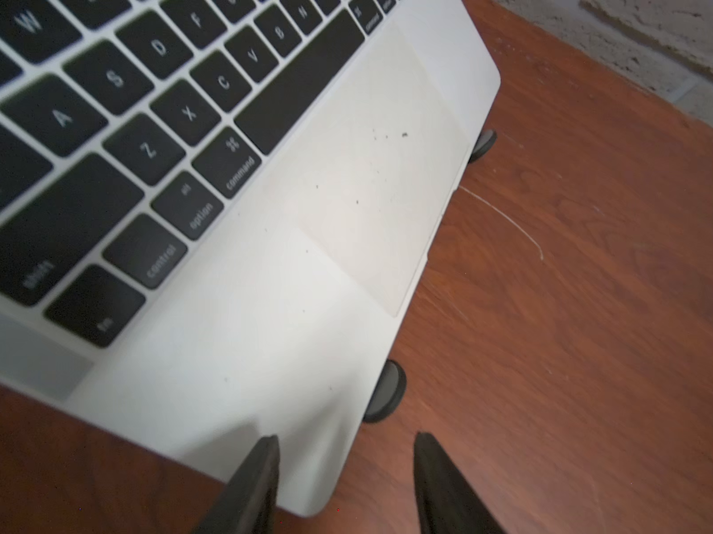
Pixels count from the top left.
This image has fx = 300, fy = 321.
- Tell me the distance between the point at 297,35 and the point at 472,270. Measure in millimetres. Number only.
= 146
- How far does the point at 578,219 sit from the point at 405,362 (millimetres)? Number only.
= 170
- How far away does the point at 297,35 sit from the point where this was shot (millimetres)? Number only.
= 125
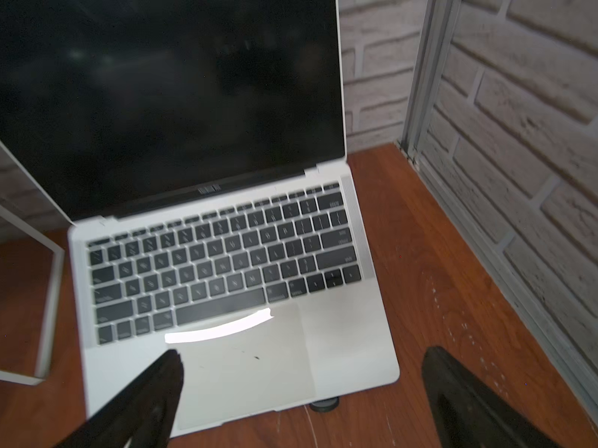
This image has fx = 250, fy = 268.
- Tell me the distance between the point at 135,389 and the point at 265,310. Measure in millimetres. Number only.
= 192
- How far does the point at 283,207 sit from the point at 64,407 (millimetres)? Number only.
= 323
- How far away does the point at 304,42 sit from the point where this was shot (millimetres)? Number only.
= 212
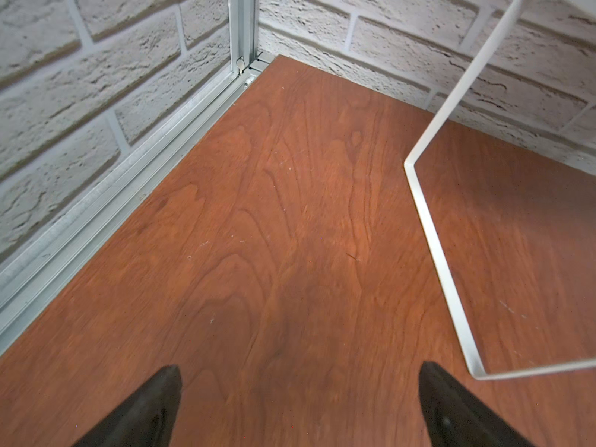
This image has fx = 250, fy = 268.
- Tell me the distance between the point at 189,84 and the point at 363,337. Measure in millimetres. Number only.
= 340
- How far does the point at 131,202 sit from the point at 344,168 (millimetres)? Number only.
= 219
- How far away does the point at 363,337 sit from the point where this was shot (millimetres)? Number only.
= 177
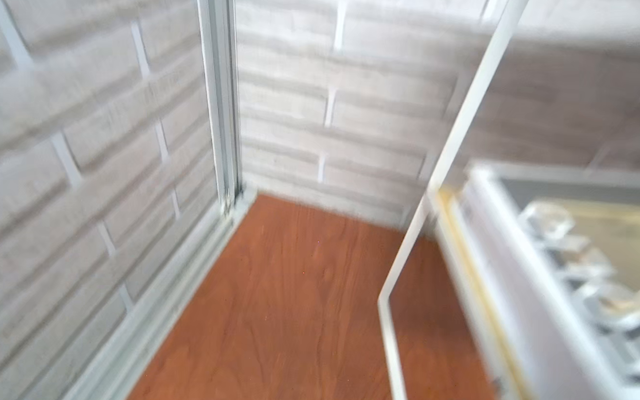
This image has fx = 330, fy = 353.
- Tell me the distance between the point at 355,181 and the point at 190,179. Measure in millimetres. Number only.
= 243
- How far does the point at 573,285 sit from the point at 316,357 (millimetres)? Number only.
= 239
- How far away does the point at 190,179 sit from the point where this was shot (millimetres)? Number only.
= 448
